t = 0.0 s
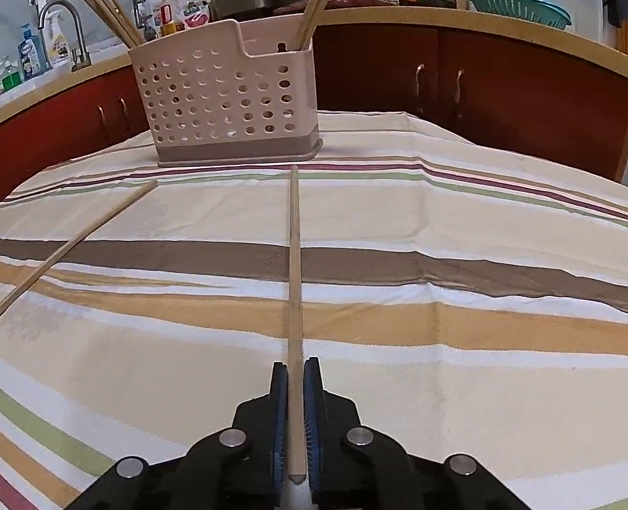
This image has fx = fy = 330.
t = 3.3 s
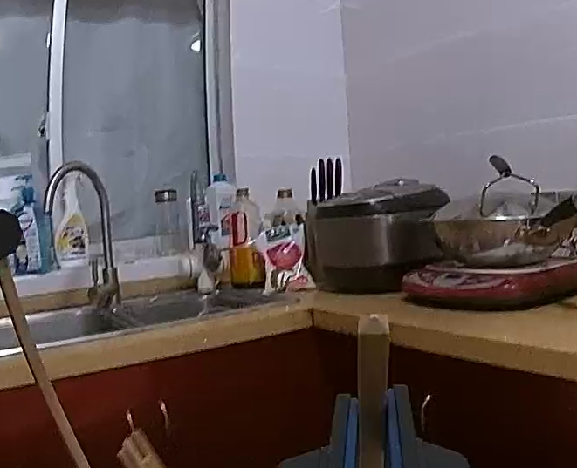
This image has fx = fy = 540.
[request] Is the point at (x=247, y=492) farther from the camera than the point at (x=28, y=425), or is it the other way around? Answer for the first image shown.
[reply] The point at (x=28, y=425)
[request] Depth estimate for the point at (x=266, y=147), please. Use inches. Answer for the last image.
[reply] 67.8 inches
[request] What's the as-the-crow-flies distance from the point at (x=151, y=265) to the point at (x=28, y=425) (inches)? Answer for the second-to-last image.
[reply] 4.9 inches
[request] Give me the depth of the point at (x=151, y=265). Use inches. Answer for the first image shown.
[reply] 7.6 inches
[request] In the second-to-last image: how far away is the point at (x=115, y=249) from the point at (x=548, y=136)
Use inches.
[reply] 25.4 inches
